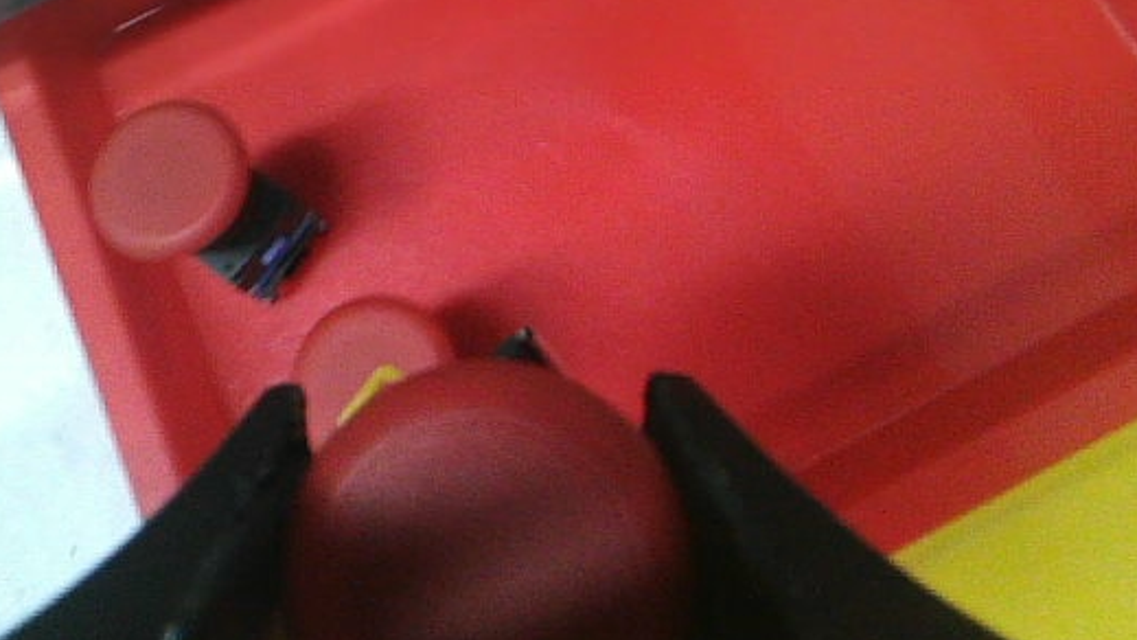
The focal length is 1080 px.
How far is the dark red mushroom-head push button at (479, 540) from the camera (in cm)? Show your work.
Physical size ≈ 3.3 cm
Edges: (290, 540), (686, 540)
Size in pixels = 686 - 290 = 396 px
Depth = focal length · physical size / size in pixels = 1080 · 3.3 / 396 = 9.0 cm
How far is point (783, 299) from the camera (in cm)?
30.7
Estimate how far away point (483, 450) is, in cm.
9.1
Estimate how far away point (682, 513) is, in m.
0.092
